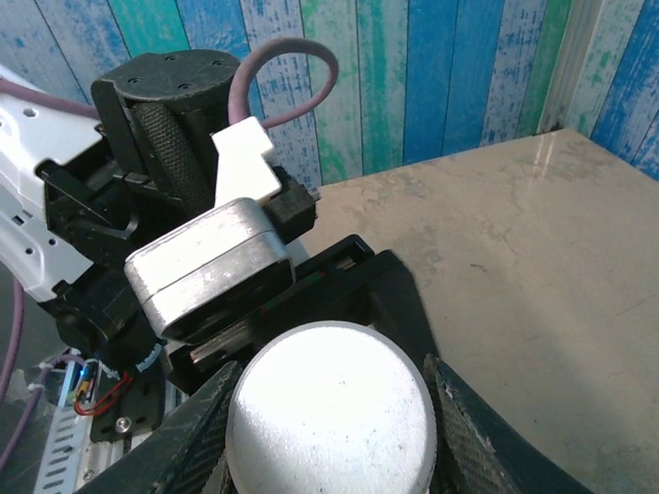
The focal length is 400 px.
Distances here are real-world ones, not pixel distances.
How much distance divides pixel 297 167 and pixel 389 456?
2.248 feet

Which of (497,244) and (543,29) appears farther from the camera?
(543,29)

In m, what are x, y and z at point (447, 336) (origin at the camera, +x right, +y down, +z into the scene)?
(0.133, 0.103, 0.456)

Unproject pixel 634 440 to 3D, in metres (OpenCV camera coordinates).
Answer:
(0.272, 0.175, 0.357)

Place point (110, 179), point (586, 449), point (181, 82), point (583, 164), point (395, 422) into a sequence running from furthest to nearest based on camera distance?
1. point (583, 164)
2. point (586, 449)
3. point (110, 179)
4. point (181, 82)
5. point (395, 422)

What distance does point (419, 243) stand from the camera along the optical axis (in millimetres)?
569

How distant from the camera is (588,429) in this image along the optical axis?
1.204 feet

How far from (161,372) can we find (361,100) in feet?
1.67

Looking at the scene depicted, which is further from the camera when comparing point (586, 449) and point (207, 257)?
point (586, 449)

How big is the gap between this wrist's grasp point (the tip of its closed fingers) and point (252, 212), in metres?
0.05

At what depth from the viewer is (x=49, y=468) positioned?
39.3 cm

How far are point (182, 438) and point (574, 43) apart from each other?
861 millimetres

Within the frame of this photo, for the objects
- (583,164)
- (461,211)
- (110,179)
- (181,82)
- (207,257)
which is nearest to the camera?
(207,257)

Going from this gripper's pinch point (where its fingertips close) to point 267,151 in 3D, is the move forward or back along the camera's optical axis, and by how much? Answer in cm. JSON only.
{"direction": "forward", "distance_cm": 3.0}

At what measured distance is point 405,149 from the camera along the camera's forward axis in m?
0.77

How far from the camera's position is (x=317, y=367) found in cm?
8.0

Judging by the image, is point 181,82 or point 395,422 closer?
point 395,422

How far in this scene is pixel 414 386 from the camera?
77 mm

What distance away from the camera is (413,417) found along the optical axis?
0.07 metres

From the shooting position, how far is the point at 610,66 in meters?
0.66

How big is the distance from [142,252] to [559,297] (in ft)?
1.62

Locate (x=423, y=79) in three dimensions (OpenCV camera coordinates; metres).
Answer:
(0.160, -0.280, 0.682)

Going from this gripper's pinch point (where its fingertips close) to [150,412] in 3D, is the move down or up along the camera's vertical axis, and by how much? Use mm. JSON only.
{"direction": "down", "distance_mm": 140}

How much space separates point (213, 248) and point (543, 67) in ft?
2.67

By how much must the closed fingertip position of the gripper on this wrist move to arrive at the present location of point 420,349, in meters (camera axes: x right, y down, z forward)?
(0.033, 0.007, 0.056)

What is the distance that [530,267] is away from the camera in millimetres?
515

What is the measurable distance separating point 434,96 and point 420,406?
28.18 inches
